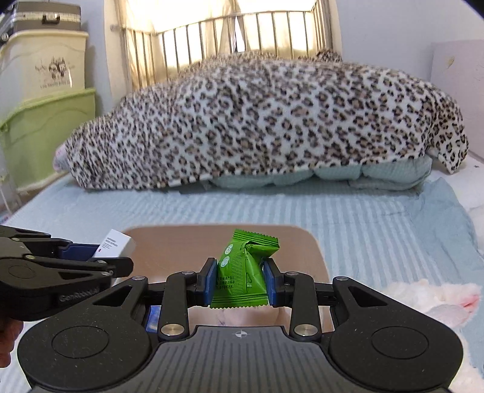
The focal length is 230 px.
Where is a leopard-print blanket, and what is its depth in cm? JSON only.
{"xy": [257, 121], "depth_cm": 51.1}
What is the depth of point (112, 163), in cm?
67.2
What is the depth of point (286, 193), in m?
0.59
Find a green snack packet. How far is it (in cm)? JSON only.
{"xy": [243, 272], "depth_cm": 11.7}
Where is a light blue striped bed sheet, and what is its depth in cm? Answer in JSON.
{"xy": [378, 218], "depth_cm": 44.8}
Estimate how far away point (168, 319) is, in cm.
6.2
